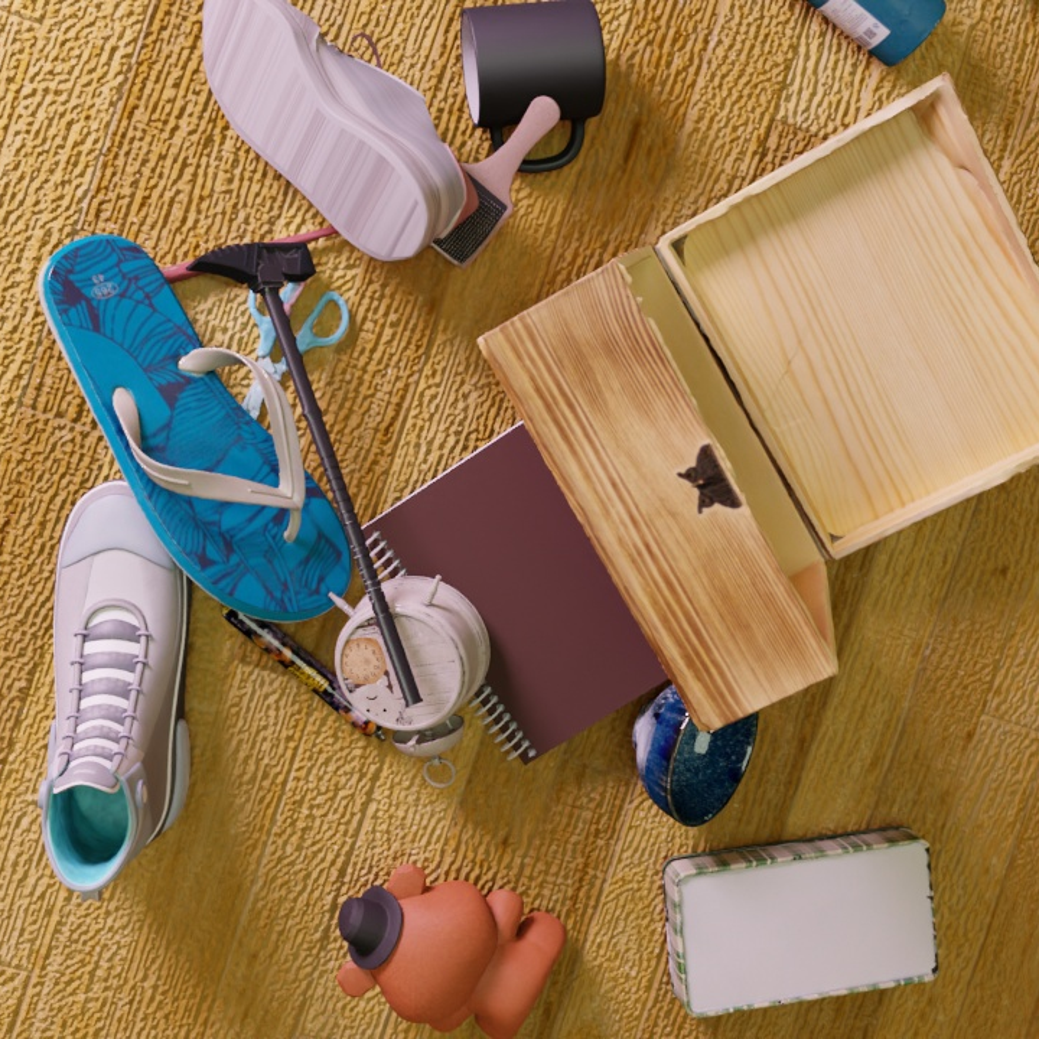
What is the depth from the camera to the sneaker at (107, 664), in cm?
84.9
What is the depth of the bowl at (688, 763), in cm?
96.3
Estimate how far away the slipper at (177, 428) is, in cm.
87.3
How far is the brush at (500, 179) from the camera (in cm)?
90.8
